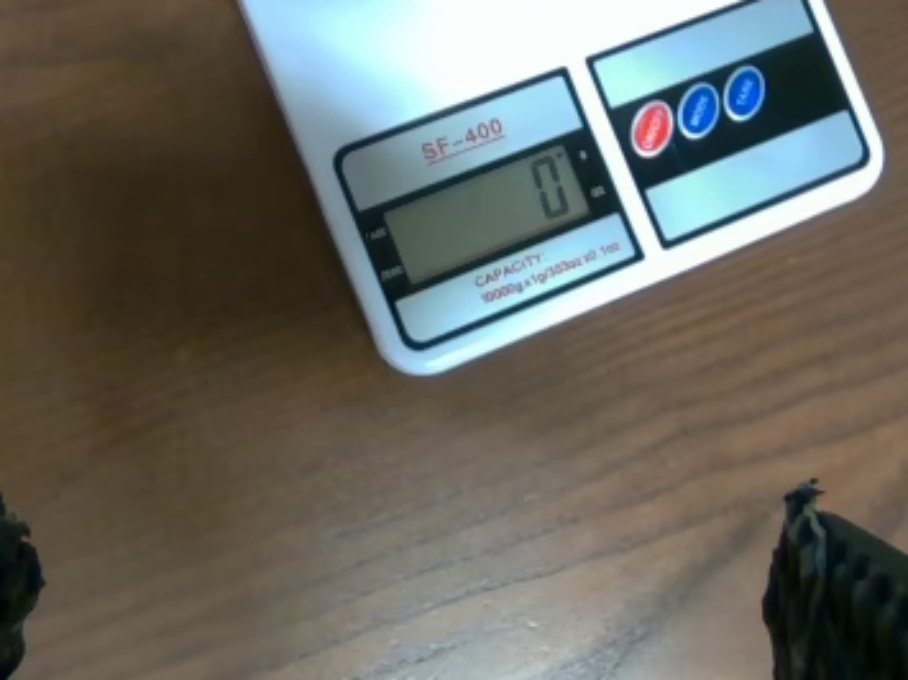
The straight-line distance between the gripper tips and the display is 13 centimetres.
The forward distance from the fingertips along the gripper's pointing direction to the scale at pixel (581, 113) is 15 centimetres.
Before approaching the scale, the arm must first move 5 centimetres right and 1 centimetre up.
